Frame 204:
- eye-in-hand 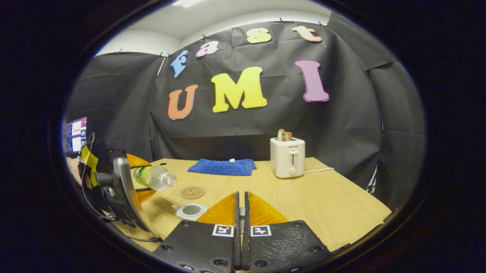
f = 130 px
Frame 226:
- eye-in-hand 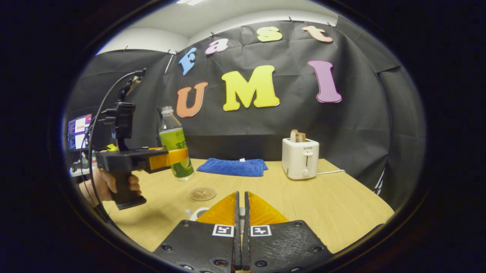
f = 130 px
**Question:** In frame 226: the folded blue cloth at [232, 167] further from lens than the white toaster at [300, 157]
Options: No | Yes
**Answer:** Yes

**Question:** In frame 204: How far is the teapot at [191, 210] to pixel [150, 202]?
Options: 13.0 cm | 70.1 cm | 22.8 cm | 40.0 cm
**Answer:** 22.8 cm

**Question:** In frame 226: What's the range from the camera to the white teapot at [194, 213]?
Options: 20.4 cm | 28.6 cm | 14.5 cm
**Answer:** 20.4 cm

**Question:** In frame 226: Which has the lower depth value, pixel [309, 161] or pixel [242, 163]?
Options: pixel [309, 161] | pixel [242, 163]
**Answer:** pixel [309, 161]

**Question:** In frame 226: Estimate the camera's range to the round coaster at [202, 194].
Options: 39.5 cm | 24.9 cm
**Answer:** 39.5 cm

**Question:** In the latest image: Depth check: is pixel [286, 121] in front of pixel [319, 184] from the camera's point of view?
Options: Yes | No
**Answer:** No

